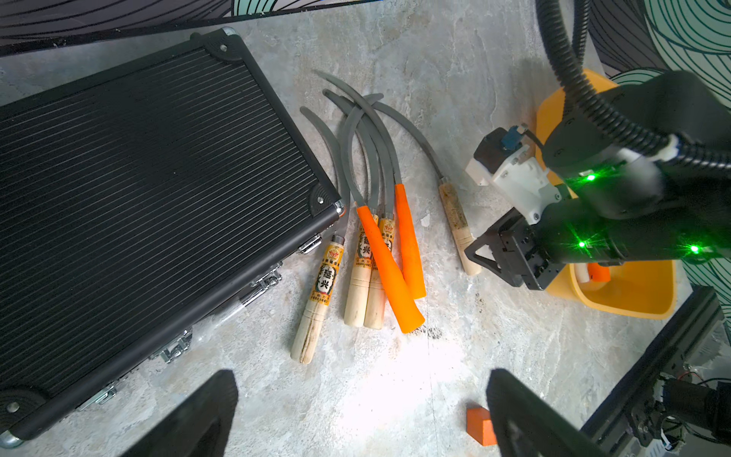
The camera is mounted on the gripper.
**Question:** Does this frame include the black case? Answer yes or no.
**Answer:** yes

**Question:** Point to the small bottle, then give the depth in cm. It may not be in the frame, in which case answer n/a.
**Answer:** n/a

**Question:** Of the two, the spot at pixel [240, 302] and the spot at pixel [359, 236], which is closest to the camera? Use a full sentence.
**Answer:** Weighing the spot at pixel [240, 302] against the spot at pixel [359, 236] for camera distance, the nearer is the spot at pixel [240, 302].

**Question:** Compare the spot at pixel [208, 276] with the spot at pixel [664, 425]: which one is closer to the camera? Use a full sentence.
**Answer:** Of the spot at pixel [208, 276] and the spot at pixel [664, 425], the camera is closer to the spot at pixel [208, 276].

